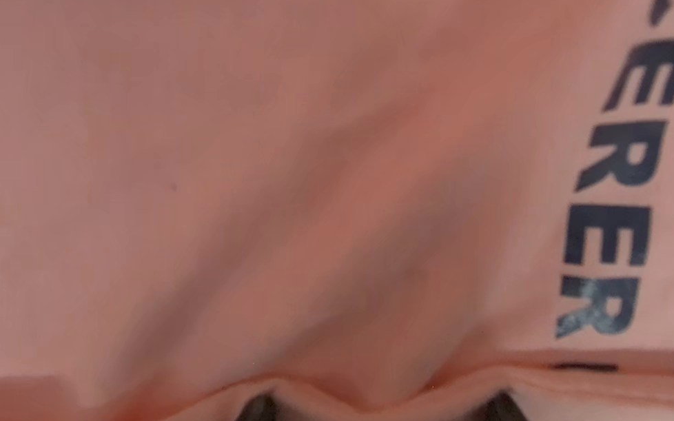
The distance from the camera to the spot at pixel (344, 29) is 7.4 cm.
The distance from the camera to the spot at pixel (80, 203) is 9.0 cm.
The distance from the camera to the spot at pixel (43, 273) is 9.6 cm.
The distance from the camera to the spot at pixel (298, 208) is 8.6 cm.
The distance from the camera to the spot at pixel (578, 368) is 9.0 cm.
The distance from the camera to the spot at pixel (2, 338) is 10.2 cm.
